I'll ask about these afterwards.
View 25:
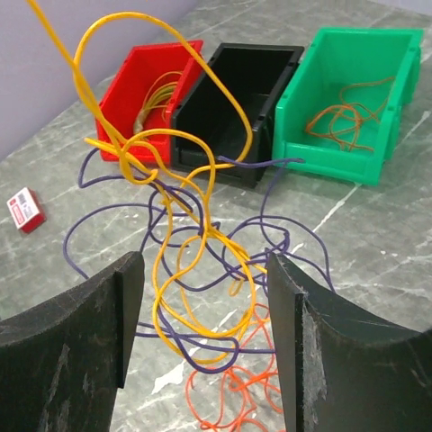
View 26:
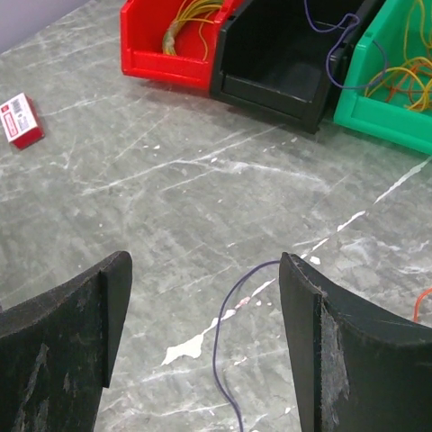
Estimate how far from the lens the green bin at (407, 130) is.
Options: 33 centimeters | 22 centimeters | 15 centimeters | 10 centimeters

33 centimeters

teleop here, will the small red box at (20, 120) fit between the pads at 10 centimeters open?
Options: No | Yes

Yes

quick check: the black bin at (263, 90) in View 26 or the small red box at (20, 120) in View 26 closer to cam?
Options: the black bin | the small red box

the black bin

